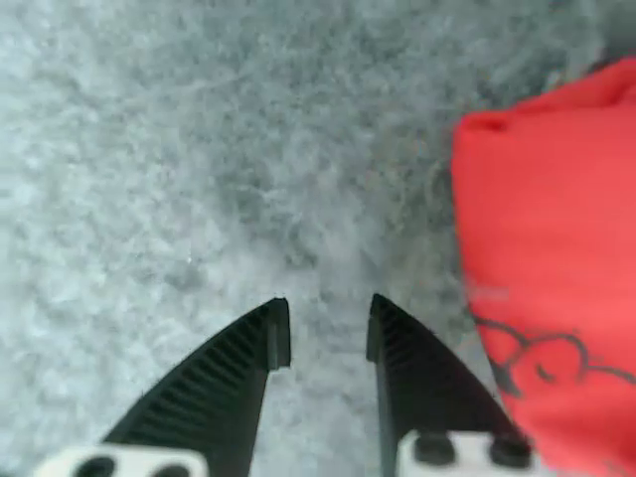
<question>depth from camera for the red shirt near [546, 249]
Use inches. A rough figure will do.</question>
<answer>The depth is 4 in.</answer>
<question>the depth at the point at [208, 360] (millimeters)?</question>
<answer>106 mm from the camera.</answer>
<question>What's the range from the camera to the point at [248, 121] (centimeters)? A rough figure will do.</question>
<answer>I'd say 16 cm.</answer>
